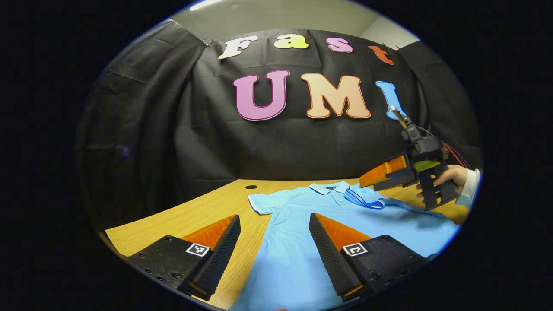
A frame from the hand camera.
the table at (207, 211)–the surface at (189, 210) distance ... 7 cm
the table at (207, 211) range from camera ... 33 cm
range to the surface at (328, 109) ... 60 cm
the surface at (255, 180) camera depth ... 72 cm
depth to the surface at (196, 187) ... 70 cm
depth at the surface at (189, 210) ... 33 cm
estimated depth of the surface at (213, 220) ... 29 cm
